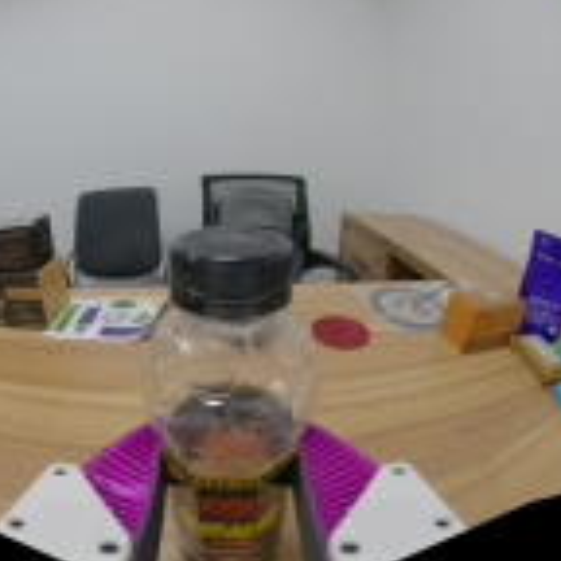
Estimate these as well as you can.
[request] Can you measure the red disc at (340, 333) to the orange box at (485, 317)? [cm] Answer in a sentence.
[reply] Measured point to point, the red disc at (340, 333) and the orange box at (485, 317) are 23.1 cm apart.
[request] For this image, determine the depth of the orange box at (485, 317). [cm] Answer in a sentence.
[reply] The orange box at (485, 317) appears at a camera distance of 44.5 cm.
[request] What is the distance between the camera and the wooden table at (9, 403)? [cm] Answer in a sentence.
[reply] In camera coordinates, the wooden table at (9, 403) has a depth of 27.7 cm.
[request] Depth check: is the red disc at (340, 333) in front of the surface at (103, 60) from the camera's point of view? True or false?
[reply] true
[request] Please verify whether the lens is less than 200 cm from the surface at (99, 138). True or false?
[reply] true
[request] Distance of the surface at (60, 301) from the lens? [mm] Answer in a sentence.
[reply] The distance between the lens and the surface at (60, 301) is 480 mm.
